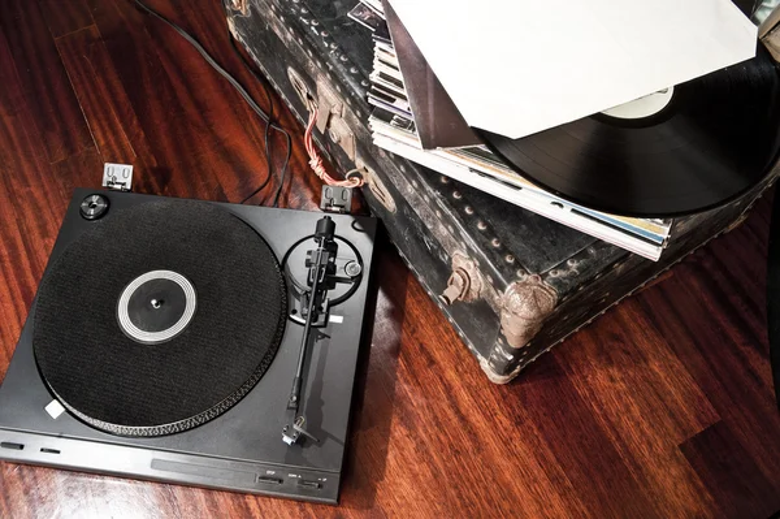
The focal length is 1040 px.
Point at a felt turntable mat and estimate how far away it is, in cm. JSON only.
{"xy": [178, 362], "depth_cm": 116.6}
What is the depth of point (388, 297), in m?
1.341
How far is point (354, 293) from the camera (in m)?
1.244
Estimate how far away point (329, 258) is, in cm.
123.4
